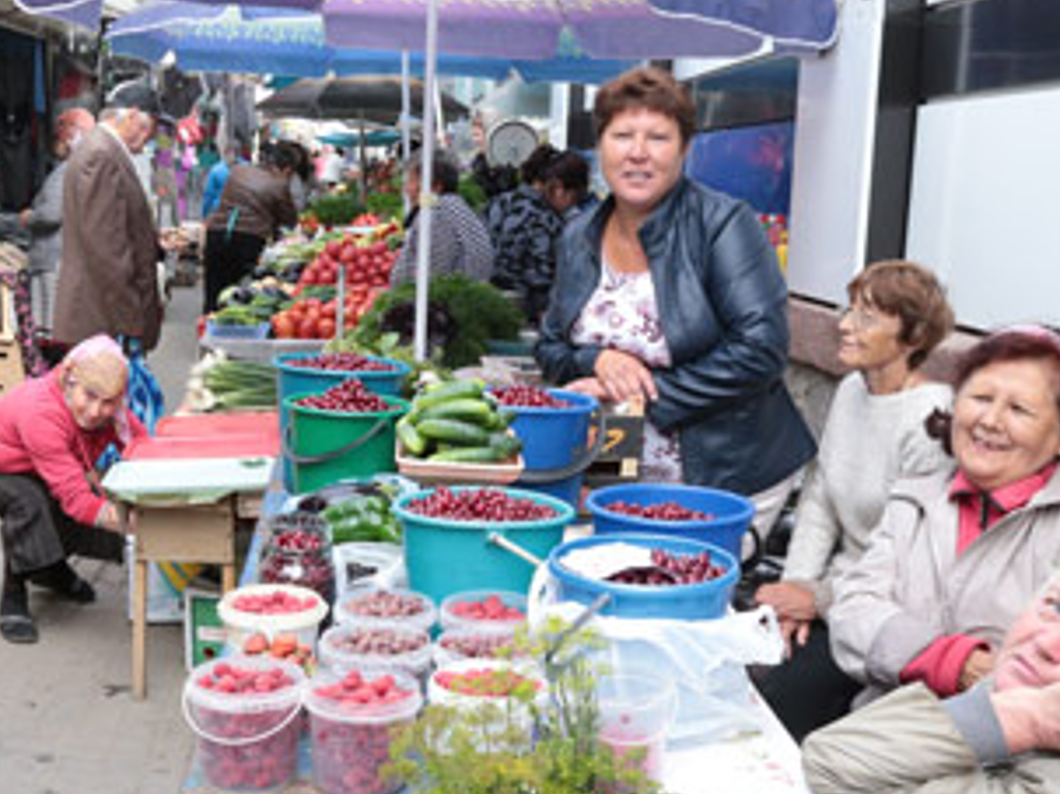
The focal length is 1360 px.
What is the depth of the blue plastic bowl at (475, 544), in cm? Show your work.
Endpoints: (400, 537), (574, 519)
Real span ~ 38.3 cm
Span in pixels = sqrt((574 - 400)**2 + (537 - 519)**2) = 175 px
Distance = focal length * real span / span in pixels = 1360 * 38.3 / 175 = 297.6 cm
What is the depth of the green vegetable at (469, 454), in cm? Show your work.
Endpoints: (431, 455), (517, 454)
Real span ~ 22.4 cm
Span in pixels = sqrt((517 - 431)**2 + (455 - 454)**2) = 86 px
Distance = focal length * real span / span in pixels = 1360 * 22.4 / 86 = 354.2 cm
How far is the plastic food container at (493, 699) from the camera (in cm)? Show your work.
Endpoints: (426, 692), (545, 692)
Real span ~ 19.1 cm
Span in pixels = 545 - 426 = 119 px
Distance = focal length * real span / span in pixels = 1360 * 19.1 / 119 = 218.3 cm
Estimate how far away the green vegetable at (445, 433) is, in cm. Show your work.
Endpoints: (399, 435), (492, 436)
Real span ~ 24.3 cm
Span in pixels = sqrt((492 - 399)**2 + (436 - 435)**2) = 93 px
Distance = focal length * real span / span in pixels = 1360 * 24.3 / 93 = 355.4 cm
